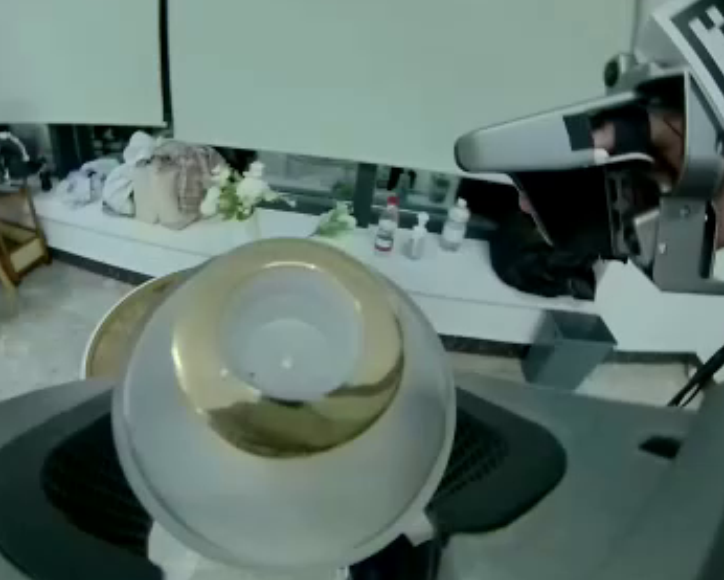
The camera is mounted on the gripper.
[request] Is point <201, 430> or point <534, 61> the nearer one?
[reply] Point <201, 430>
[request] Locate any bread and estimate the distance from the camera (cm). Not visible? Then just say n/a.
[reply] n/a
